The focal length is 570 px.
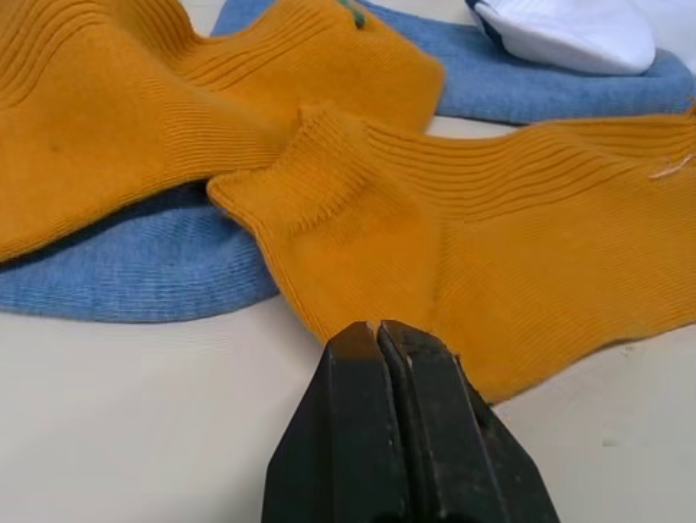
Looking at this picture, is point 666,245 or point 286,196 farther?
point 666,245

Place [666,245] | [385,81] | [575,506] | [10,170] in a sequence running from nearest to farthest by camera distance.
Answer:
1. [575,506]
2. [10,170]
3. [666,245]
4. [385,81]

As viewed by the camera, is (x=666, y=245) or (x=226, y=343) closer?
(x=226, y=343)

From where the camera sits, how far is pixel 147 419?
3.84 inches

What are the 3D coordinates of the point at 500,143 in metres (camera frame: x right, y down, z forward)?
(0.043, -0.034, 0.165)

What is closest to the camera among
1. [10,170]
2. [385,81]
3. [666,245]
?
[10,170]

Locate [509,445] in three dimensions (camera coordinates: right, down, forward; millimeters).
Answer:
(19, 22, 67)

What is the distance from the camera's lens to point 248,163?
0.132 metres

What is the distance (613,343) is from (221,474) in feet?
0.288

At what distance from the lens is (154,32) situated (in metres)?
0.154

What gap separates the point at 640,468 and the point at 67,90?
142mm

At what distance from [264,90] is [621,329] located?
113 millimetres

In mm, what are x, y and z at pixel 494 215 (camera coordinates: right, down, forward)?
(38, -12, 151)

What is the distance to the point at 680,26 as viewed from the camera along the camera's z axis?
281 millimetres

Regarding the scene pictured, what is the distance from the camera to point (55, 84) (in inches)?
5.05

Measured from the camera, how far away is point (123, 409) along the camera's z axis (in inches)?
3.87

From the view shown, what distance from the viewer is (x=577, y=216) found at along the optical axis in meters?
0.154

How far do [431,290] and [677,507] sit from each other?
0.060 metres

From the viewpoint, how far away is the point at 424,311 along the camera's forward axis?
0.118 meters

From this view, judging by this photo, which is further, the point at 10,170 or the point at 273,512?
the point at 10,170

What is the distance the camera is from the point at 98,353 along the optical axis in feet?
0.347

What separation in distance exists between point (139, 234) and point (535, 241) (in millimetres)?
95

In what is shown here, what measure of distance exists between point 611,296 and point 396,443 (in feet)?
0.301
